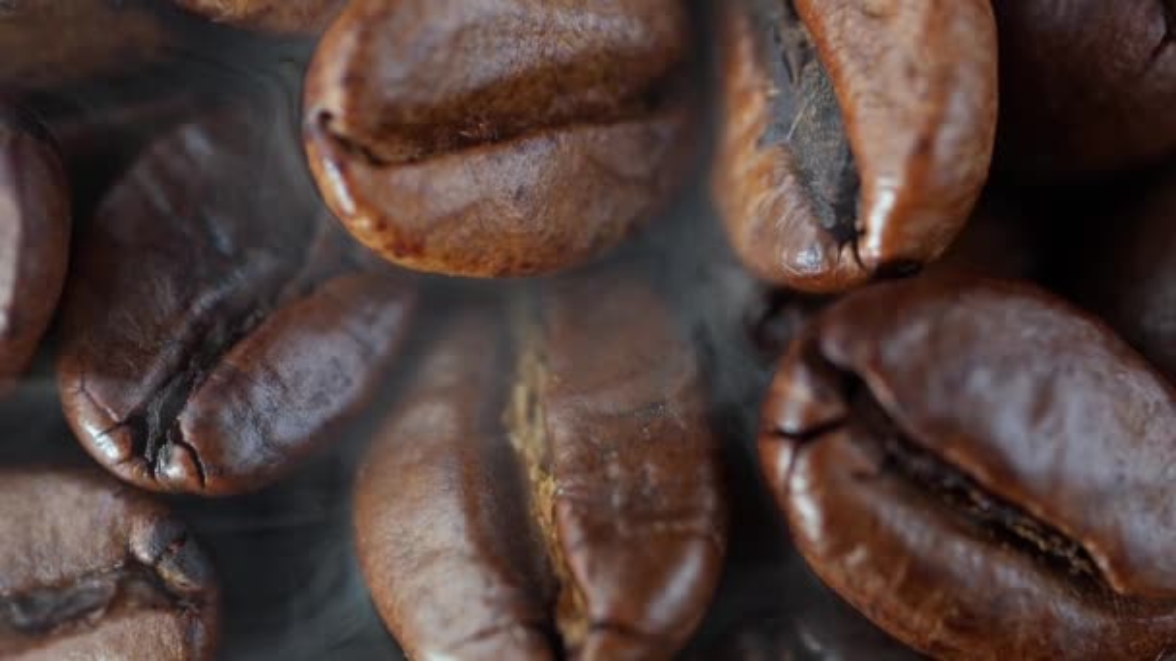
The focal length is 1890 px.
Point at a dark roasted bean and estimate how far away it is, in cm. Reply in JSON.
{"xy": [221, 314], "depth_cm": 5.1}
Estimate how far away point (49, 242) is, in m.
0.05
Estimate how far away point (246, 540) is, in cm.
5.2
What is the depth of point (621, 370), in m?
0.05
